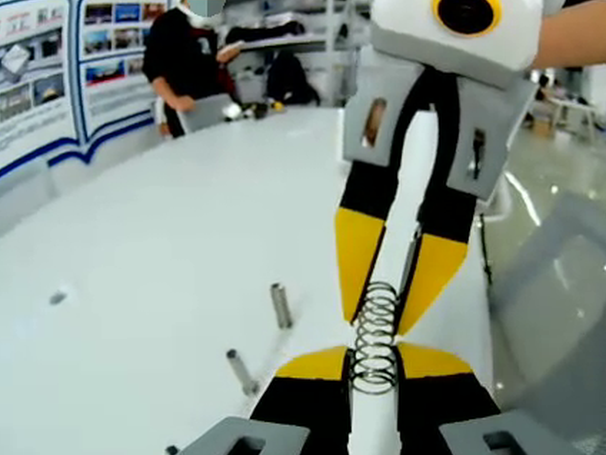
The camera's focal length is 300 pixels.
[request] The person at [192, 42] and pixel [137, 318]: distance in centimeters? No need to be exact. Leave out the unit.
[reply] 151
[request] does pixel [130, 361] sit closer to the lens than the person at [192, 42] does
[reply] Yep
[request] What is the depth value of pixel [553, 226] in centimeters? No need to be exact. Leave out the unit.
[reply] 24
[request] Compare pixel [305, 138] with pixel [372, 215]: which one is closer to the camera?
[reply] pixel [372, 215]
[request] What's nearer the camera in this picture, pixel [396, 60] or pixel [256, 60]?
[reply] pixel [396, 60]
